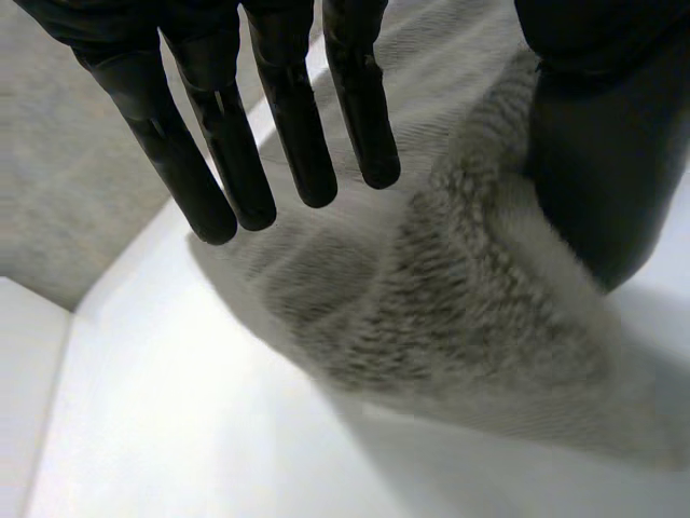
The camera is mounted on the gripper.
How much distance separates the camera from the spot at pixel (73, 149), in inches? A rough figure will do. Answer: 22
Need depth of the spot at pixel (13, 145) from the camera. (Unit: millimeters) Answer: 532
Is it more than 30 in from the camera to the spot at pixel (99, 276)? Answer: No.
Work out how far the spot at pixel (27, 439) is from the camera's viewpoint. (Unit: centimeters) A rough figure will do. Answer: 37
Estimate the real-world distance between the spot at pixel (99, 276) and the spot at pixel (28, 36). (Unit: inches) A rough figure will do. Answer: 12
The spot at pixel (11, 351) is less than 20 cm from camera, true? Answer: No.
